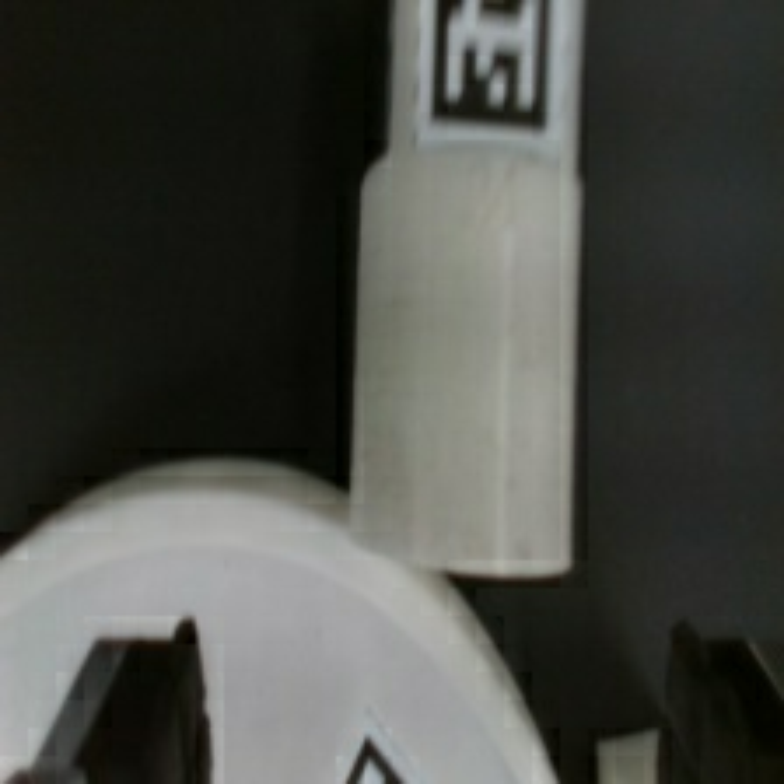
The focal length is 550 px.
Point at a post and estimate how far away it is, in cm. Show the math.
Position in the image: (467, 351)
Edges: (359, 284), (576, 290)
Span in the image = √((576 - 359)² + (290 - 284)²) = 217 px
True span ≈ 3.8 cm
Depth = focal length × true span / span in the image = 550 × 3.8 / 217 = 9.6 cm
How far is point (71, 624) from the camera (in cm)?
12.8
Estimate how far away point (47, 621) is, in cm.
12.7
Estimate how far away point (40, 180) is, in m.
0.124
